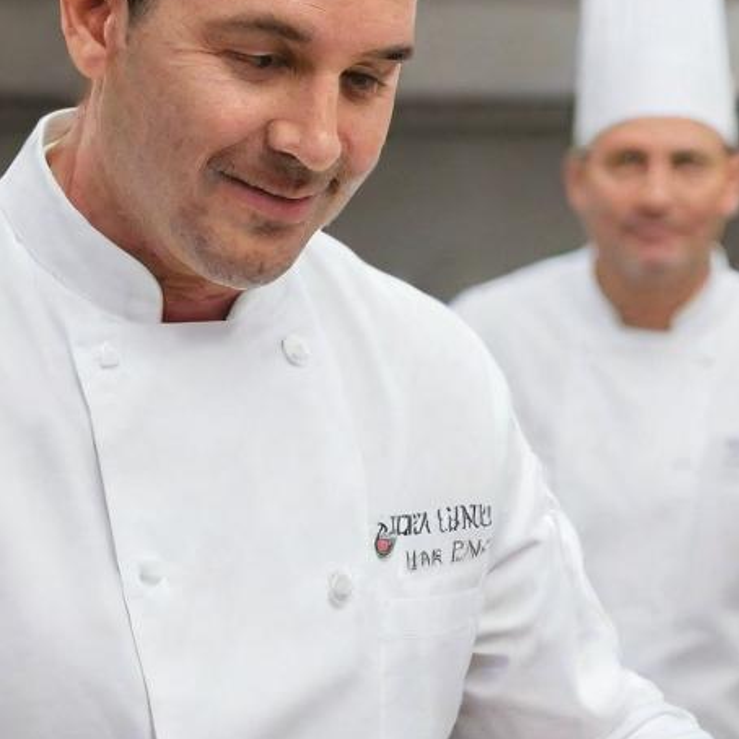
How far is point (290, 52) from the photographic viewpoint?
140 centimetres

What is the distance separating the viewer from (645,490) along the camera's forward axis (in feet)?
10.9

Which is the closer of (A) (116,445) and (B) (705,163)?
(A) (116,445)

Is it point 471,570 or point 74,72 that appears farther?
point 74,72

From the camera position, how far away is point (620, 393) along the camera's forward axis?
339cm

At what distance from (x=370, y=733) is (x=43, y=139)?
430 mm

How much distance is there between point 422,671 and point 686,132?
1.81 meters

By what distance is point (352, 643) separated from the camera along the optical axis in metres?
1.57

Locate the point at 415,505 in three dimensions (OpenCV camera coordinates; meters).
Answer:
(0.03, 0.09, 1.63)

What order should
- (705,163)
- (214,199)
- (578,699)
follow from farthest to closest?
(705,163), (578,699), (214,199)

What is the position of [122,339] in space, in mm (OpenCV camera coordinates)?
(-150, -18, 1531)

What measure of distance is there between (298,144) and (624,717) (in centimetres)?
53

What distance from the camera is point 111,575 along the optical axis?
148 cm

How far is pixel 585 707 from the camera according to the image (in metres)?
1.69

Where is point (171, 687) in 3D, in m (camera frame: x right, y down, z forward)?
(-0.12, 0.19, 1.47)

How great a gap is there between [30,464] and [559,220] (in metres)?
3.79

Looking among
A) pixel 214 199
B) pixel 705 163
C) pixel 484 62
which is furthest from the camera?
pixel 484 62

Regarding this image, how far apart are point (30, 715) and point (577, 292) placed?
2118mm

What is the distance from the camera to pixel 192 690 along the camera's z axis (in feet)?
4.86

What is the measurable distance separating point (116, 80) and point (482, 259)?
3.80 metres

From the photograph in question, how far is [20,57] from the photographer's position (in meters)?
5.31

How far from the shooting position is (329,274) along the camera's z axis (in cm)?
170

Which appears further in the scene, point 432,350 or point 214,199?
point 432,350
